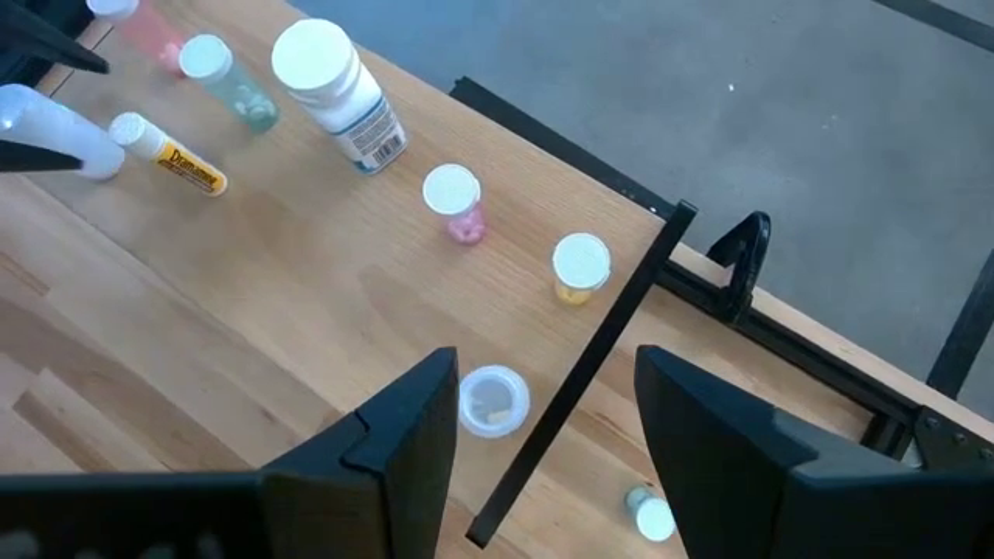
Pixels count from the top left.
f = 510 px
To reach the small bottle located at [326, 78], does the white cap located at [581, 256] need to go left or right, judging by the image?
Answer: left
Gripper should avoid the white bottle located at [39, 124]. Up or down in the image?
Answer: down
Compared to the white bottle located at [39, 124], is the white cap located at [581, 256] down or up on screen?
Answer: down
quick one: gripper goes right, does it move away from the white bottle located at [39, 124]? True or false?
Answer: true
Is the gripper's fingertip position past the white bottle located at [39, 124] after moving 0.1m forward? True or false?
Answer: false
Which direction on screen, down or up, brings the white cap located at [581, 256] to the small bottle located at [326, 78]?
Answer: up
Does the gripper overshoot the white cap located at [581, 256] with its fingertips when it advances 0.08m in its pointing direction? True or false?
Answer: false
